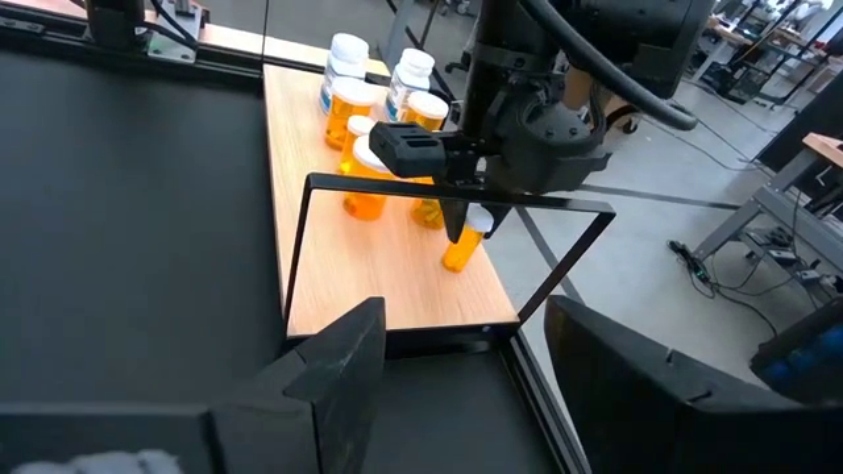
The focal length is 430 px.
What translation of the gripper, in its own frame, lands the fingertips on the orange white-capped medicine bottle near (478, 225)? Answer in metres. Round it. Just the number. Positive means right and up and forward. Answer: +0.04, -0.06, +0.24
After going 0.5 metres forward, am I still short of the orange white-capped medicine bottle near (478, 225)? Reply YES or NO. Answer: NO
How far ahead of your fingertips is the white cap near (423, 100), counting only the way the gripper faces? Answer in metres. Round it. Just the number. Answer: 0.39
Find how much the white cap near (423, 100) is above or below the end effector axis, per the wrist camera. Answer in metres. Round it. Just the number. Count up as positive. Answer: +0.03
